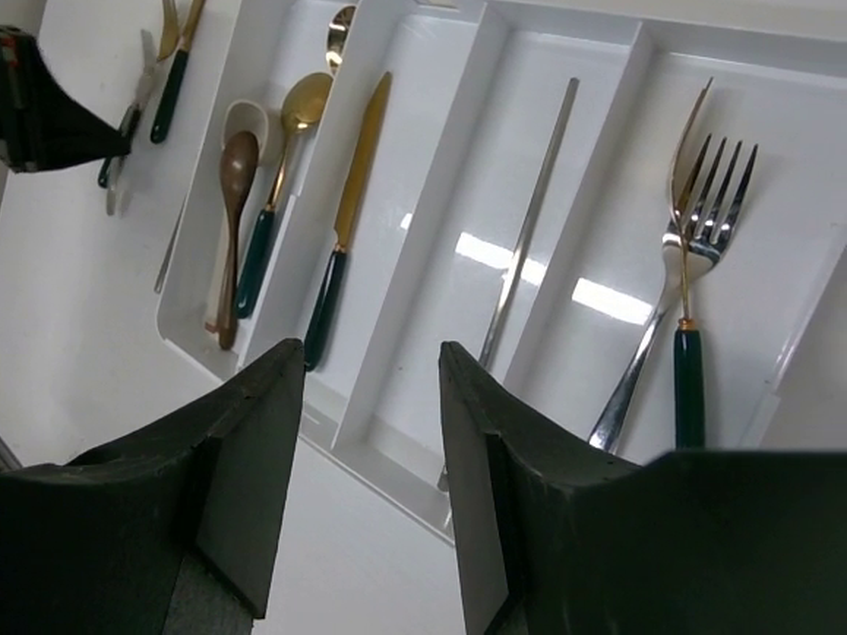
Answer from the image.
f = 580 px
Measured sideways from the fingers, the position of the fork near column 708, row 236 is 14.8 centimeters to the right.
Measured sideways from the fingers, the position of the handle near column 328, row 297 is 3.6 centimeters to the left.
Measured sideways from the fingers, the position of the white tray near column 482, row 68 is 5.4 centimeters to the right.
